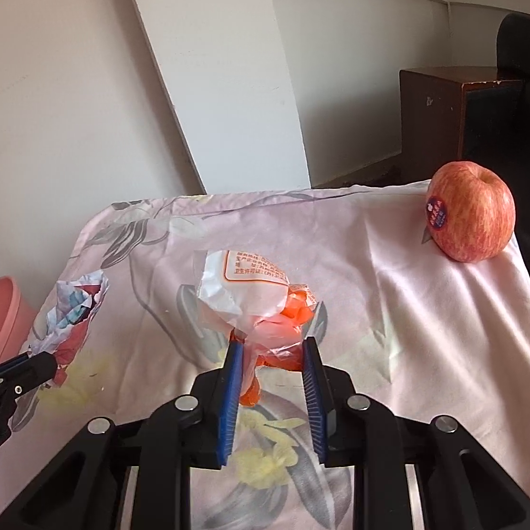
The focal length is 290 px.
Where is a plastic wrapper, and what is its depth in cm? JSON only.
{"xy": [250, 298], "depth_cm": 13.1}
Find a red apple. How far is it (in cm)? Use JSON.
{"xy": [470, 203], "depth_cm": 17.1}
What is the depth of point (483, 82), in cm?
43.5
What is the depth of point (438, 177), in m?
0.20
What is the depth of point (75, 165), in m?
0.56
